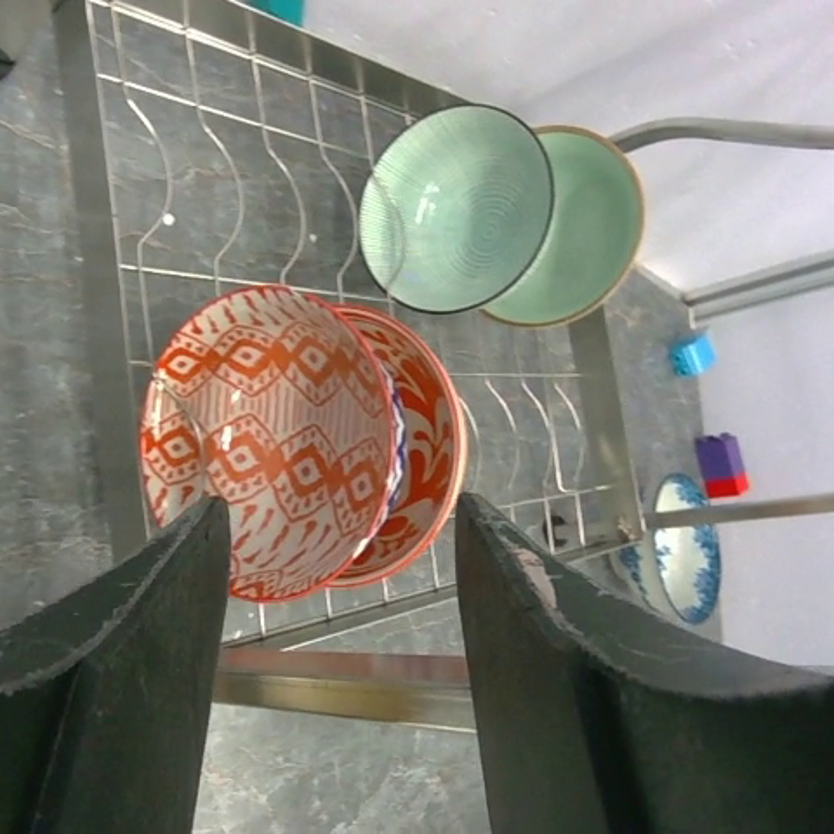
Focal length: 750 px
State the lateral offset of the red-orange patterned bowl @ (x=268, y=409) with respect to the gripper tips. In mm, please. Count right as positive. -29
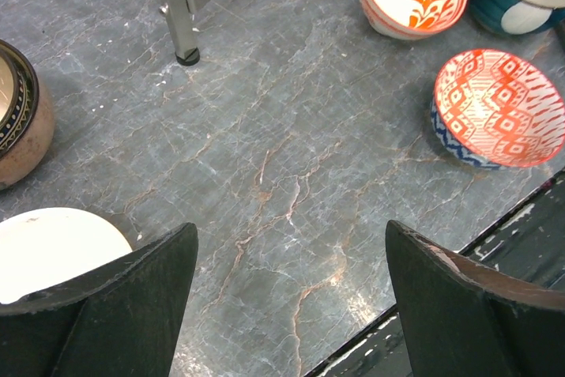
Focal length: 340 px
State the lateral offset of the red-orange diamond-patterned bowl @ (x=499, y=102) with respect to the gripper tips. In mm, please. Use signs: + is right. 205
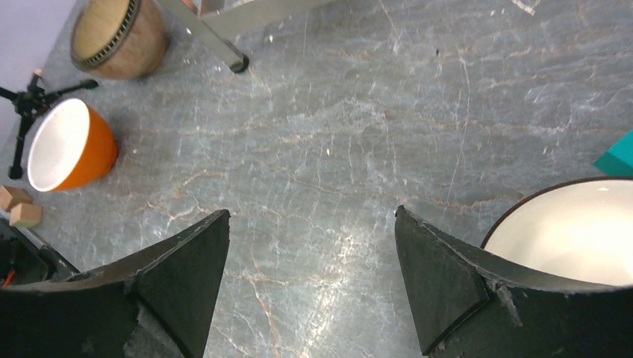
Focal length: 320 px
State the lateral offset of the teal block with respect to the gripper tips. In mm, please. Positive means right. 171
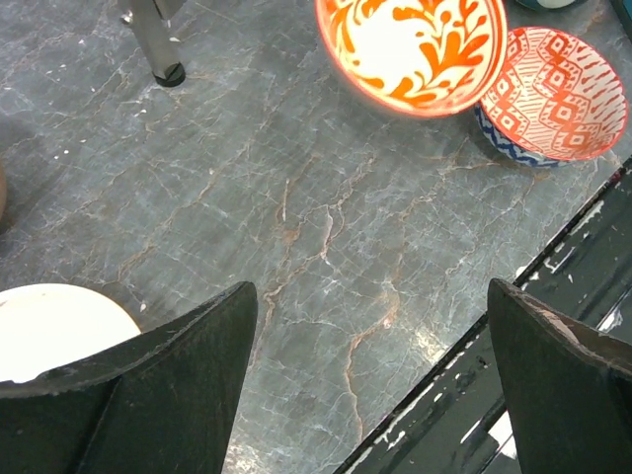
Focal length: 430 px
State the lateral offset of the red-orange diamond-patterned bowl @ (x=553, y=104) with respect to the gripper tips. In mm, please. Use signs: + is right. 153
